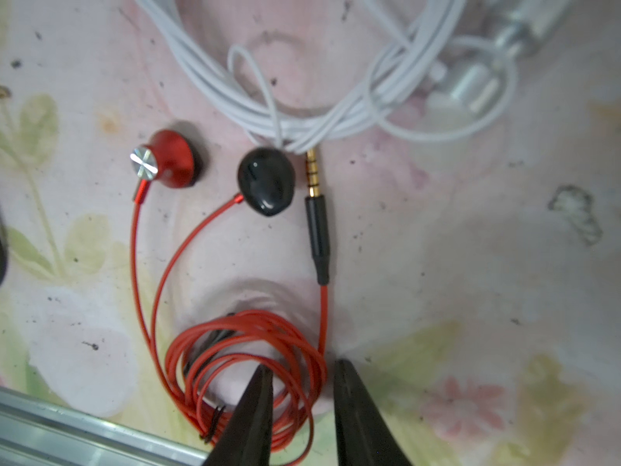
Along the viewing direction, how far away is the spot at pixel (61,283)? 102 mm
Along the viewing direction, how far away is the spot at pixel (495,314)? 83 mm
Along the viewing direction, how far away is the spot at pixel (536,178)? 69 mm
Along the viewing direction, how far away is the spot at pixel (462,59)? 56 mm
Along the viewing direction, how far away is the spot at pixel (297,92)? 68 mm
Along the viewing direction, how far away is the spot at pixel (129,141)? 79 mm
